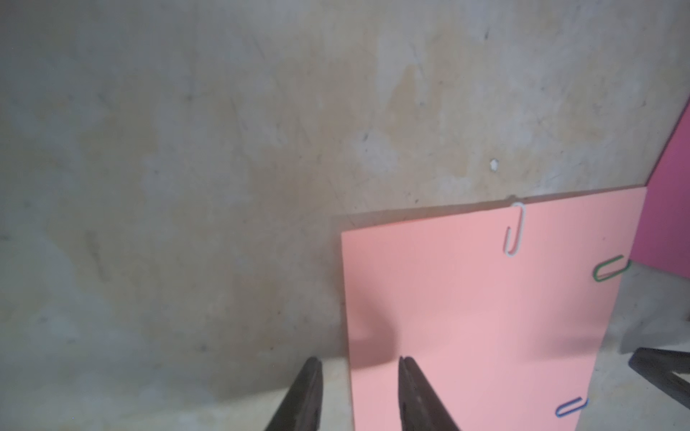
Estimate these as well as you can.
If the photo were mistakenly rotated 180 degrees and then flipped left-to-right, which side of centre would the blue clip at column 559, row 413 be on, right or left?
right

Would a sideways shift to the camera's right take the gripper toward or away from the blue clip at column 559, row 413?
toward

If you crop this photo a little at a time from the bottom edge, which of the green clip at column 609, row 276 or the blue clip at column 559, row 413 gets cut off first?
the blue clip

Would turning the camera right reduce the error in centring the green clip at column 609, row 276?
yes

